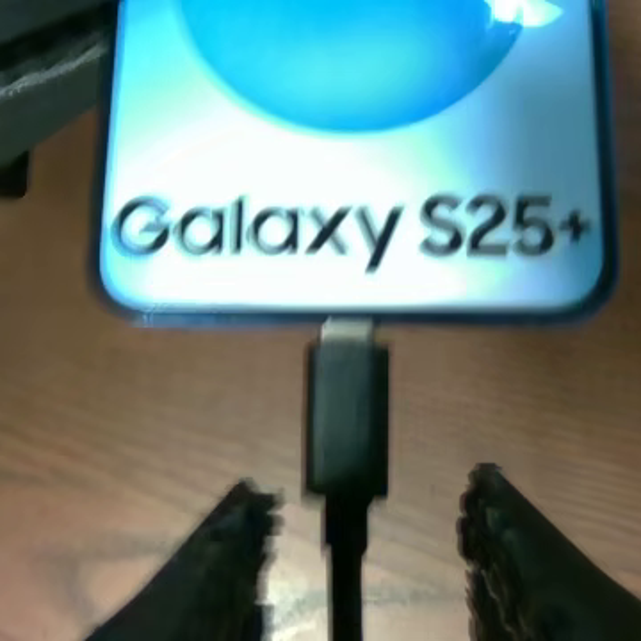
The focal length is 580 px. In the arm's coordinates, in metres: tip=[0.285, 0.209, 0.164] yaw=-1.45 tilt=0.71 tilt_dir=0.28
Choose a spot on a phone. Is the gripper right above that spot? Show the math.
Phone: pixel (358, 145)
Going straight down, the gripper lands at: (345, 529)
Offset right in the picture ≈ 0.006 m
Offset up in the picture ≈ 0.052 m
Picture right, in the arm's axes = (cos(yaw), sin(yaw)) = (cos(-1.45), sin(-1.45)) = (0.121, -0.993)
Picture up, in the arm's axes = (-sin(yaw), cos(yaw)) = (0.993, 0.121)
Move = offset right · picture right + offset up · picture up = 0.006 · (0.121, -0.993) + 0.052 · (0.993, 0.121) = (0.052, 0.000) m
Target = tip + move = (0.285, 0.209) + (0.052, 0.000) = (0.337, 0.209) m
Distance to move = √(0.052² + 0.000²) = 0.052 m
Lined up (within 0.02 m)? 0.052 ≥ 0.02, so no
